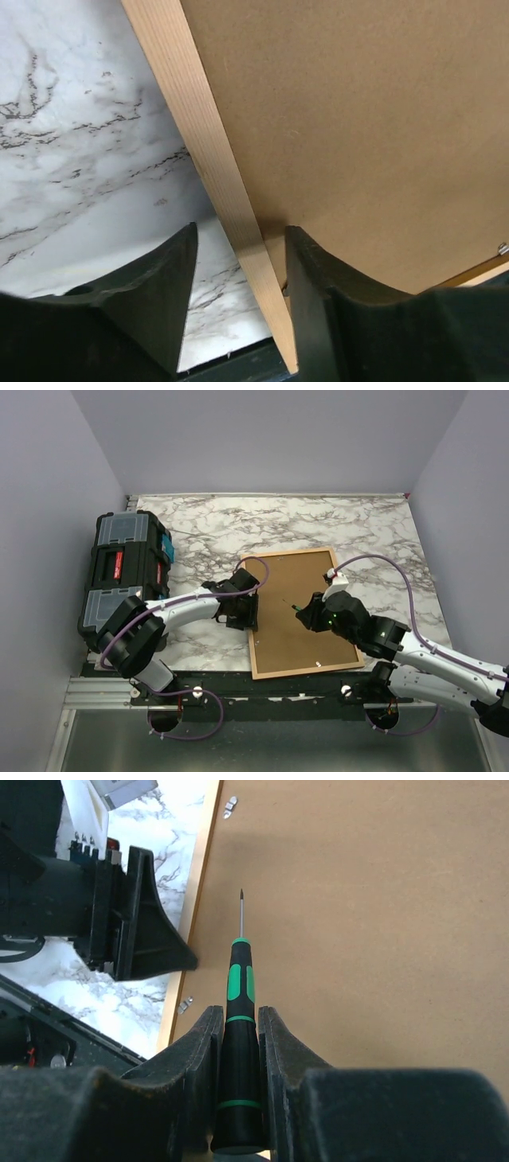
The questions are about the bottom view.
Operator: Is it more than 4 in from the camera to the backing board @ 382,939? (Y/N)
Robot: Y.
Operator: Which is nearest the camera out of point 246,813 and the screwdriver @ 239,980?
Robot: screwdriver @ 239,980
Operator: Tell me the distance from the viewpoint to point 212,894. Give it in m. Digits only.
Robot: 0.312
